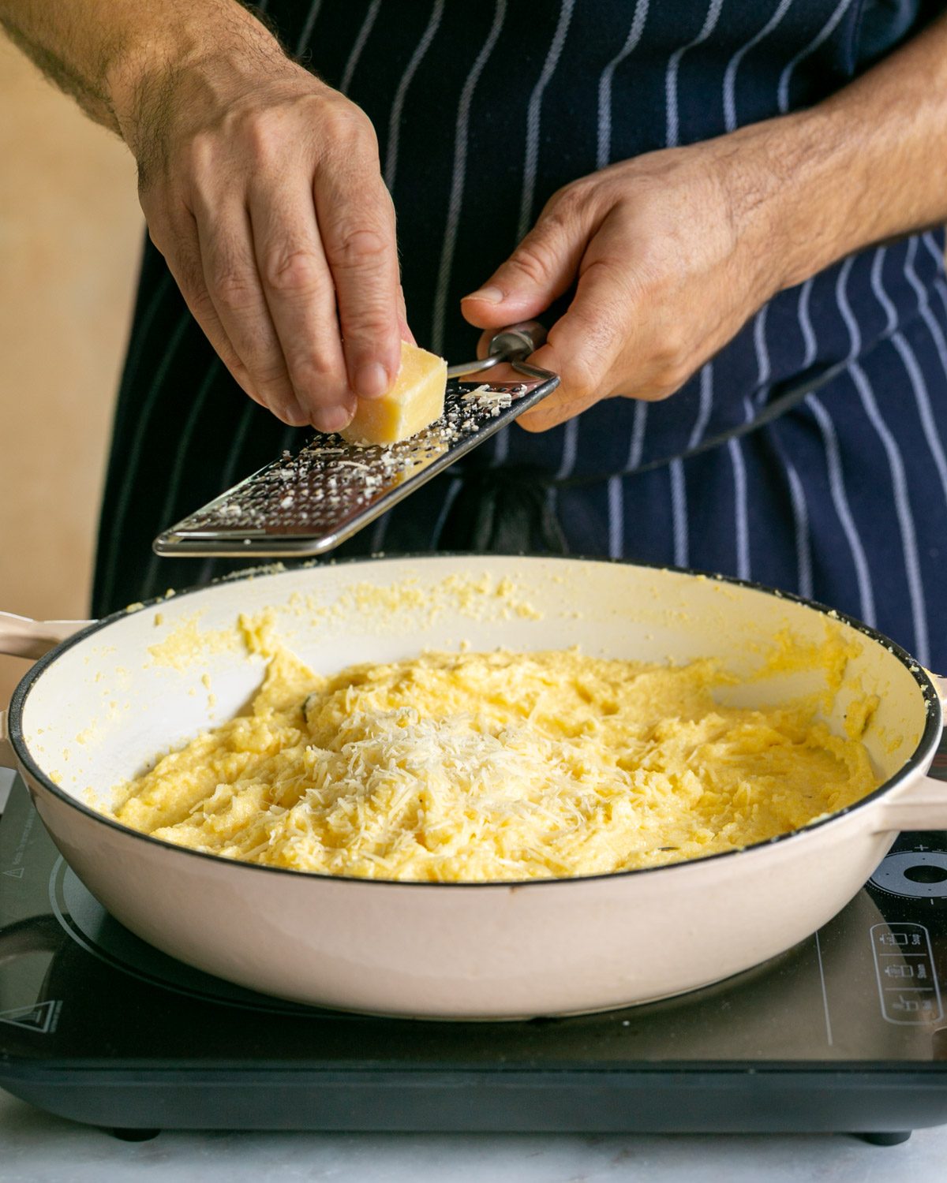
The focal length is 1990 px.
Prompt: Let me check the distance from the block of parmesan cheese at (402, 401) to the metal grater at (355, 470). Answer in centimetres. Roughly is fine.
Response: 3 cm

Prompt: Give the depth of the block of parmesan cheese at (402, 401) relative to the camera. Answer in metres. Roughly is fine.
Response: 0.67 m

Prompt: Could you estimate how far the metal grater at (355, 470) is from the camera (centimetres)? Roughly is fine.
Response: 67 cm

